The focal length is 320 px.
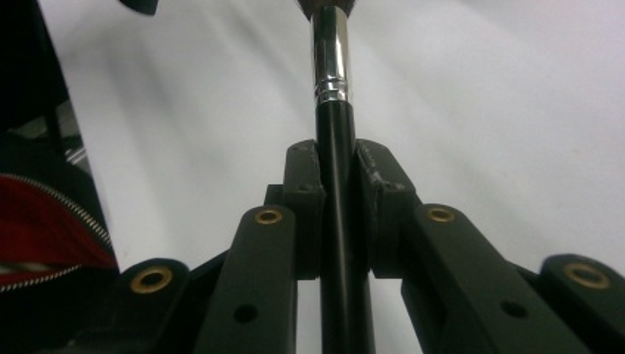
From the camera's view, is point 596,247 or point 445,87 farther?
point 445,87

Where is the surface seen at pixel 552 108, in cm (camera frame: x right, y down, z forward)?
(12.2, -3.5, 16.1)

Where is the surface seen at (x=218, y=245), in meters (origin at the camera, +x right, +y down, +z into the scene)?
(-0.053, 0.039, 0.181)

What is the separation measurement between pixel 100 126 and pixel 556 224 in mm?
302

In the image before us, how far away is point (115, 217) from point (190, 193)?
0.185 feet

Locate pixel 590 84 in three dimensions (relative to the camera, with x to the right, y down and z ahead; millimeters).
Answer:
(141, -46, 161)

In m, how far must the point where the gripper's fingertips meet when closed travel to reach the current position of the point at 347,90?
0.037

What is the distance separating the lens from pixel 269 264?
0.178 ft

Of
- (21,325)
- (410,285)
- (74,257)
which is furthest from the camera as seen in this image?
(74,257)

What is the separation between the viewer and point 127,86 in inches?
10.29

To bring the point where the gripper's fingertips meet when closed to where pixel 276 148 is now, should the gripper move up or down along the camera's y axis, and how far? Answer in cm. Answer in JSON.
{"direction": "up", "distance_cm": 2.4}

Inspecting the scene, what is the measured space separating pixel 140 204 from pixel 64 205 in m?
0.048

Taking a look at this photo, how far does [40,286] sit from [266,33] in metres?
0.217

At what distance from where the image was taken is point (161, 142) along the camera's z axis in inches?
8.88

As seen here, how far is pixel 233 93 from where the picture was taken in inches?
8.87

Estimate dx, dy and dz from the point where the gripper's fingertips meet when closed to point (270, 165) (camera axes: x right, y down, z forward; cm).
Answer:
(-3.4, -1.3, 8.0)

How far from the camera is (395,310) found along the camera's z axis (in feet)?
0.471

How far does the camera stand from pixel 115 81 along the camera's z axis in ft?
0.880

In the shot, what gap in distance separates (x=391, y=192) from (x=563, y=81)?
0.521 ft

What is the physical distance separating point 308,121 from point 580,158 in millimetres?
139

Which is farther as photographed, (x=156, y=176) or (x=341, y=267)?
(x=156, y=176)

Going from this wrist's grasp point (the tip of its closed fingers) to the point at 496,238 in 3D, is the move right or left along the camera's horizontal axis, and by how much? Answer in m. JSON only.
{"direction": "right", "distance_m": 0.074}

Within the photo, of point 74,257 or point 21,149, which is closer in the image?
point 74,257

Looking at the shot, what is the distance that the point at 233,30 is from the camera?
0.253 metres

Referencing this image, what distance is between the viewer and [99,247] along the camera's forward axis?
0.655 feet

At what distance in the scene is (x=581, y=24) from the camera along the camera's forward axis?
0.175 m

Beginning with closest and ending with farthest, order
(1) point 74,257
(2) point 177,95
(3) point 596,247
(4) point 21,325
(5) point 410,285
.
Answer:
(5) point 410,285 < (3) point 596,247 < (4) point 21,325 < (1) point 74,257 < (2) point 177,95
